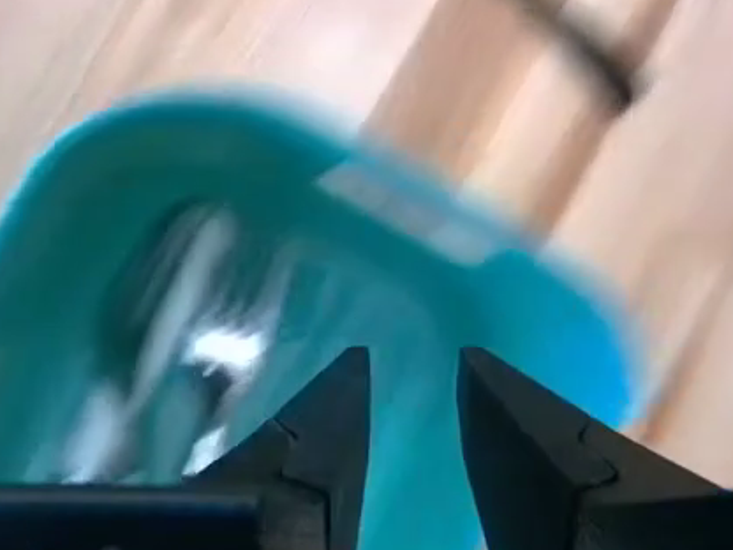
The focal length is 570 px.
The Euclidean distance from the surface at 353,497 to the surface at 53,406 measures 5 inches.
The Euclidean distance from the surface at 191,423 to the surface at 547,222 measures 6 inches.
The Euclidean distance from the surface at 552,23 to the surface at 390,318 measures 5 inches.
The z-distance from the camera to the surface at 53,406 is 7 inches.
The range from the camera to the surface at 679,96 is 9 inches.
